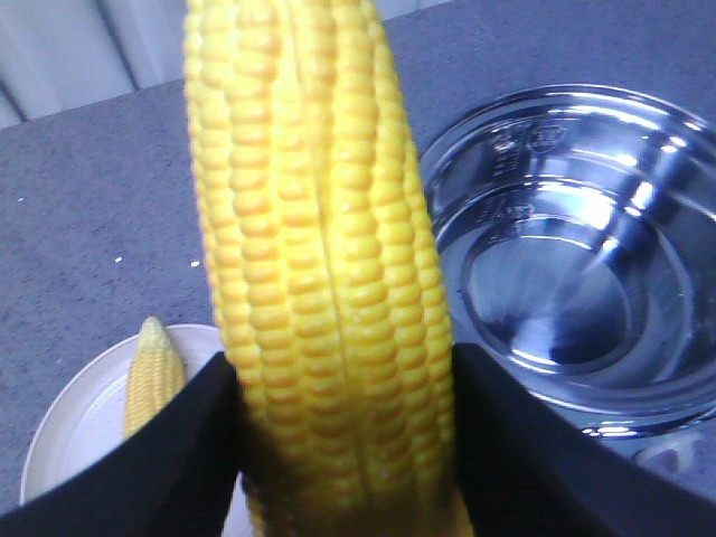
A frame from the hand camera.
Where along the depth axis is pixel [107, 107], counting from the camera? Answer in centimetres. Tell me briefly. The photo places pixel [107, 107] at a depth of 61.0 cm.
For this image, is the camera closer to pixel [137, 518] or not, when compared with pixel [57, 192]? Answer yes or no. yes
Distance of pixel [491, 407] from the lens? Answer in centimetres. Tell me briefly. From the lens, pixel [491, 407] is about 8.5 cm away.
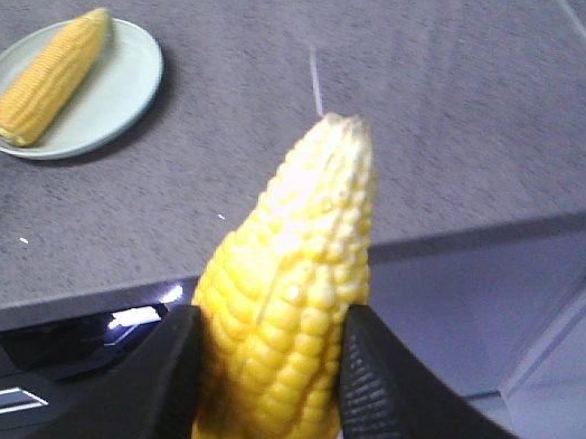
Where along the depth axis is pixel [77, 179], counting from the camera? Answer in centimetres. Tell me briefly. The photo places pixel [77, 179] at a depth of 52.3 cm.
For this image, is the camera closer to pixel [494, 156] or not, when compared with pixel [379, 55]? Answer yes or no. yes
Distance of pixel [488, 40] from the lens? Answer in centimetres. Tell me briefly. From the lens, pixel [488, 40] is about 57.8 cm away.
